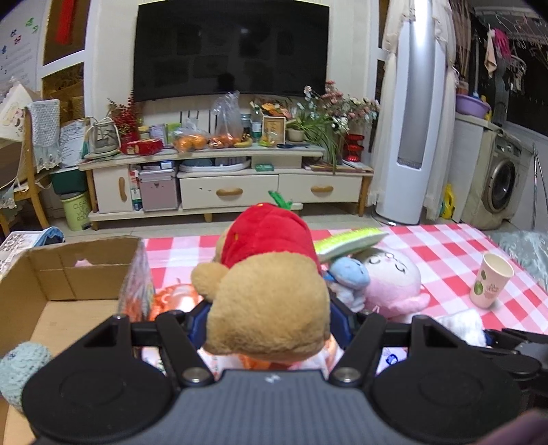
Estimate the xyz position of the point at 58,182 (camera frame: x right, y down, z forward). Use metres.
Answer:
(-1.317, -0.350, 1.131)

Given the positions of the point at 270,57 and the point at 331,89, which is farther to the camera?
the point at 331,89

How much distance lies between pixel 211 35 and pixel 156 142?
726 millimetres

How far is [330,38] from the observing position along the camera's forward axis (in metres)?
1.221

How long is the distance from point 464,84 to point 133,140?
2416 millimetres

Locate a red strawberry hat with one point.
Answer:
(268, 235)

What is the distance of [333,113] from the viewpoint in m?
1.373

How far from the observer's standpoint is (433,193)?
1.345m

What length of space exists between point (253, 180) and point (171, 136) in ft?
1.786

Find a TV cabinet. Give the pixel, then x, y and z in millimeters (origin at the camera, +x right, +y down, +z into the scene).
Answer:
(226,185), at (-237, -285, 1300)

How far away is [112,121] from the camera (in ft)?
3.759

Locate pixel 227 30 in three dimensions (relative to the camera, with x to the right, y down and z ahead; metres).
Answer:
(-0.259, -1.214, 1.093)

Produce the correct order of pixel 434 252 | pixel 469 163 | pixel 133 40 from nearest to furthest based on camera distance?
pixel 434 252
pixel 133 40
pixel 469 163

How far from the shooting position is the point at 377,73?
4.381 ft

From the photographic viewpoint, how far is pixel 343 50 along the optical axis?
1.266m

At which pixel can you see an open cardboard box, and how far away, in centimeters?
(68, 273), 27.2 centimeters

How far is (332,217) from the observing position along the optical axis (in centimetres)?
153.7

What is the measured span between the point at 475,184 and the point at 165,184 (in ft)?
6.684

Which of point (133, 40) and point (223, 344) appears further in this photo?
point (133, 40)

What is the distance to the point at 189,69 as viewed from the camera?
1181 mm
